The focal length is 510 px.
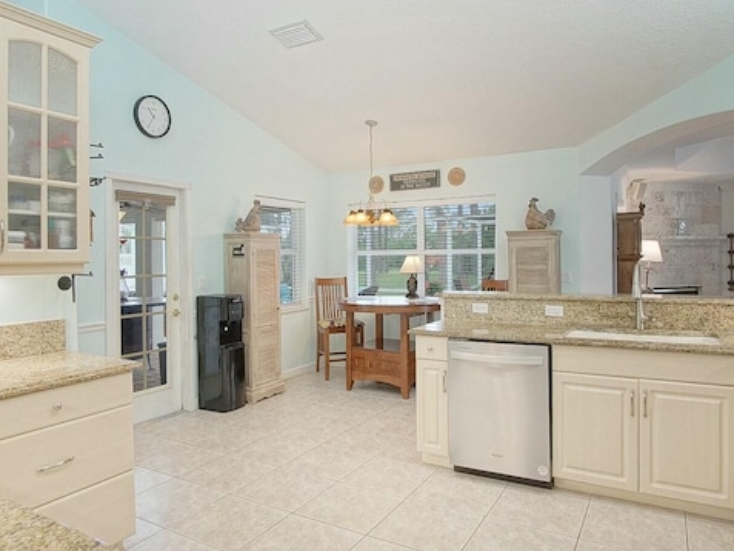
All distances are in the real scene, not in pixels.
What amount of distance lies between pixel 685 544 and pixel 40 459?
112 inches

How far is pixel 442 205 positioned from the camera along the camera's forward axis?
628 centimetres

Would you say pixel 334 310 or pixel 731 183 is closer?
pixel 334 310

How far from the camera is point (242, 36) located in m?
3.83

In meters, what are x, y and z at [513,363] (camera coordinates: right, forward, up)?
(0.83, 2.98, -0.50)

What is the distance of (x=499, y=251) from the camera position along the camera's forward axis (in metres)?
5.84

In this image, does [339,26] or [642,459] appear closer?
[642,459]

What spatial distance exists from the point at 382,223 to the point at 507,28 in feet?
6.91

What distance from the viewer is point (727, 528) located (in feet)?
8.60

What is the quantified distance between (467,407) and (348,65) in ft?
9.18

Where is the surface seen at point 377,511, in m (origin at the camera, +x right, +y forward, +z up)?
(0.06, 2.80, -1.25)

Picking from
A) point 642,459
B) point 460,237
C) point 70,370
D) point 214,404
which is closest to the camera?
point 70,370

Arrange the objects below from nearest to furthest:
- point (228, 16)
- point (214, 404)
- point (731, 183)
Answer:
1. point (228, 16)
2. point (214, 404)
3. point (731, 183)

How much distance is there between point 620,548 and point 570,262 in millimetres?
3464

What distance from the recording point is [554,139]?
529 centimetres

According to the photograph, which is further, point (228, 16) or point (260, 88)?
point (260, 88)

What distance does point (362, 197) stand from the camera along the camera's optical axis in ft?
21.4

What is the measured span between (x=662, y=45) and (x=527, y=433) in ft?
9.15

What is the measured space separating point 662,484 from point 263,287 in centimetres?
347

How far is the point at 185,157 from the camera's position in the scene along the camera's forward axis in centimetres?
458

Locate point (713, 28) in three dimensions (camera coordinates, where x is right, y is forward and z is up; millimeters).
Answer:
(2261, 3334, 1618)

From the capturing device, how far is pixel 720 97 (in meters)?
3.78

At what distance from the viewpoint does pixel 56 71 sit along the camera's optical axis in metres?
2.28
